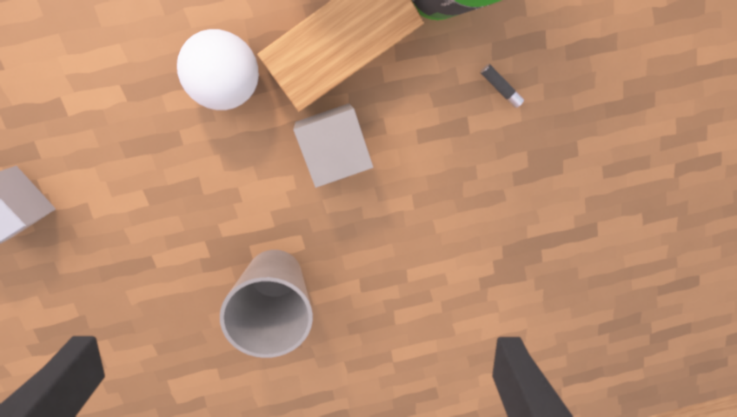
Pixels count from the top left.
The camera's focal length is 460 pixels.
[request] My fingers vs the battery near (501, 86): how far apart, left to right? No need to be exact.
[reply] right: 13 cm
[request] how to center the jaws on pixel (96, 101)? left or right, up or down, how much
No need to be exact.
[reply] left: 19 cm, then up: 3 cm
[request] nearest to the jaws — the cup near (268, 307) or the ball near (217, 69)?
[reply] the ball
